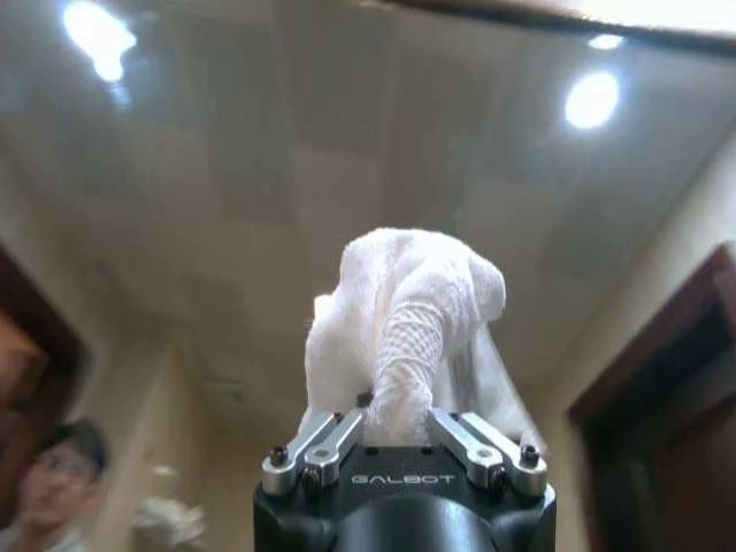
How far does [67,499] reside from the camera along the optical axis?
1.027 m

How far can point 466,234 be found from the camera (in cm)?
126.0

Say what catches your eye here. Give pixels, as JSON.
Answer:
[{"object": "towel", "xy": [403, 316]}]
